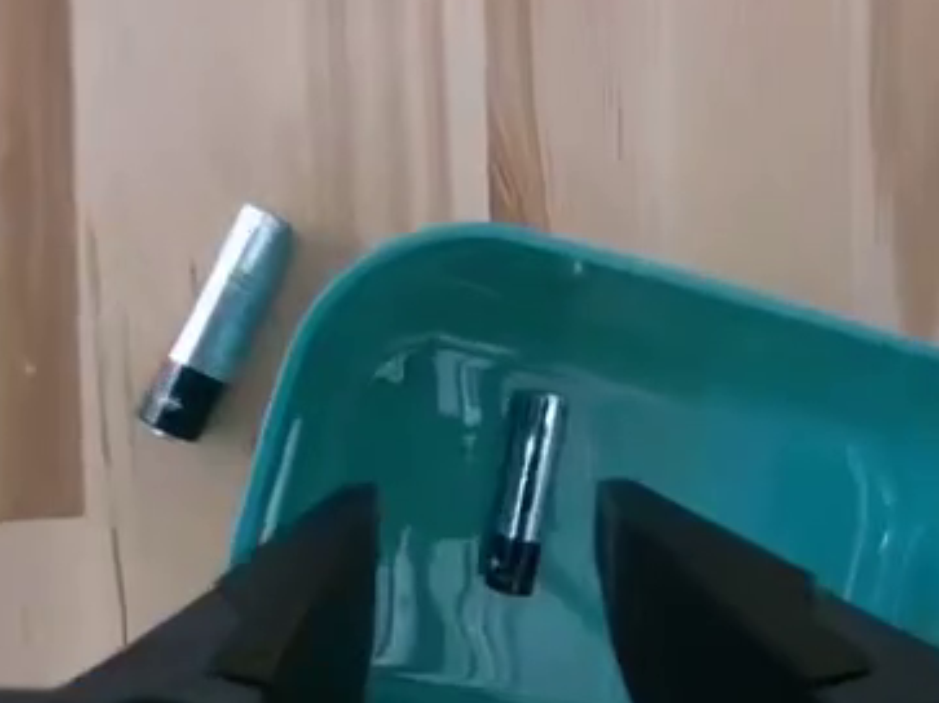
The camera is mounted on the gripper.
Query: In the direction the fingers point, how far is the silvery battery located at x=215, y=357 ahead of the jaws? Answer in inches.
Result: Something like 2.5in.
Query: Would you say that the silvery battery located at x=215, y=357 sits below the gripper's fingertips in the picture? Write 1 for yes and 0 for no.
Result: 0.
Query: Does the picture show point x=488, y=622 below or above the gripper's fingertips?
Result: In the picture, point x=488, y=622 is below the gripper's fingertips.
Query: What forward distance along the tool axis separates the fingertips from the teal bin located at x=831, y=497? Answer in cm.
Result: Estimated 7.8cm.
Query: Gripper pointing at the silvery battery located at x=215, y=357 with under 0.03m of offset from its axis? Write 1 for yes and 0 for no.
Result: 0
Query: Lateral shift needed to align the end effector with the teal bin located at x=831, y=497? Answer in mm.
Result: Around 85mm right.
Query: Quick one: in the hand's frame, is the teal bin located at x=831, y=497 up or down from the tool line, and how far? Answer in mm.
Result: The gripper should go 38mm down.
